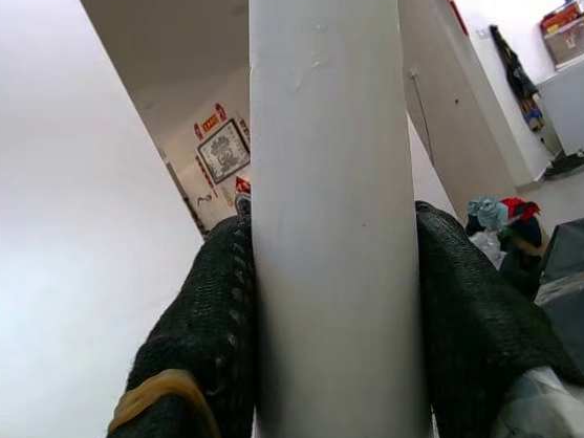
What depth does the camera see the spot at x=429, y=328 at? 7.3 centimetres.
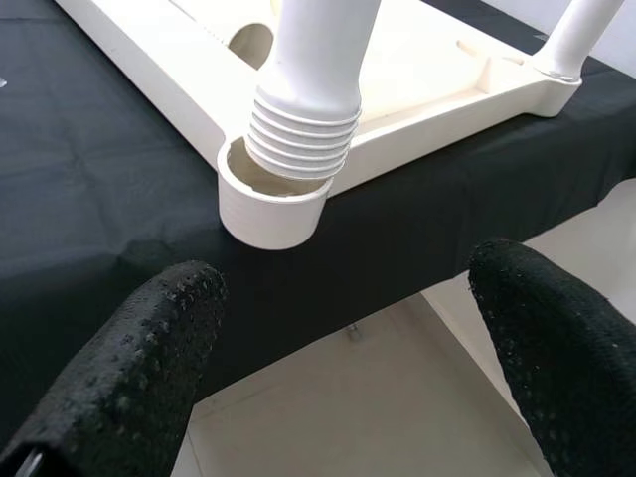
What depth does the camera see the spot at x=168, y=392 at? 6.9 centimetres.
